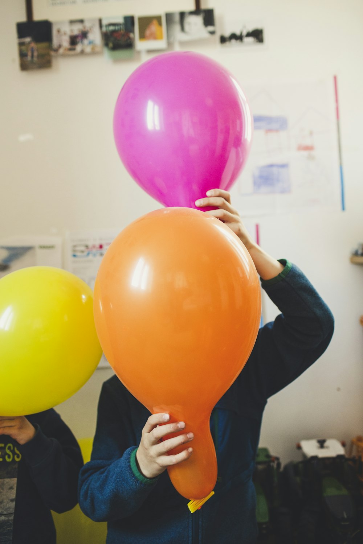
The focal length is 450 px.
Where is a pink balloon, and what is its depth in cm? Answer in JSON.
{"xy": [183, 127], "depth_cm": 58.7}
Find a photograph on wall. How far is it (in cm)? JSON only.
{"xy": [34, 44], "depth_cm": 124.5}
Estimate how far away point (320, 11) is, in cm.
125.7
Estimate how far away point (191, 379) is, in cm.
49.3
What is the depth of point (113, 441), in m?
0.710
